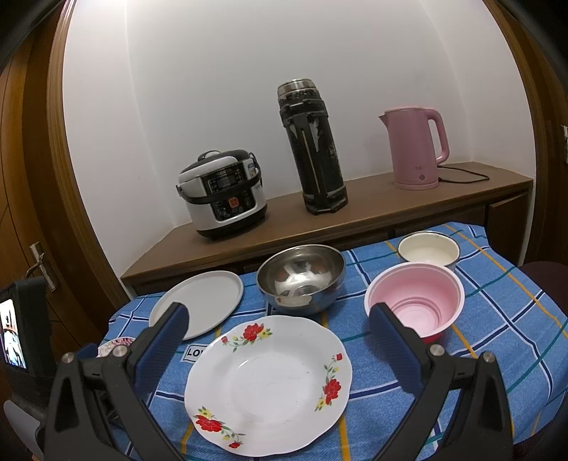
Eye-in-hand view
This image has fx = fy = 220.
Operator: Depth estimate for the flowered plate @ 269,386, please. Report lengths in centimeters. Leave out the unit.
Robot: 19.9
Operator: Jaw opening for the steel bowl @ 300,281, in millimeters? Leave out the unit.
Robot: 118
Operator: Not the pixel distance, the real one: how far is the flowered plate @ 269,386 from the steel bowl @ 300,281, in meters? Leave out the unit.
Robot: 0.171
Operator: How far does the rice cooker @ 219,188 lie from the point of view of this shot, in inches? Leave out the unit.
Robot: 18.8
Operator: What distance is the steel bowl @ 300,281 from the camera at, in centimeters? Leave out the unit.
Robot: 33.2
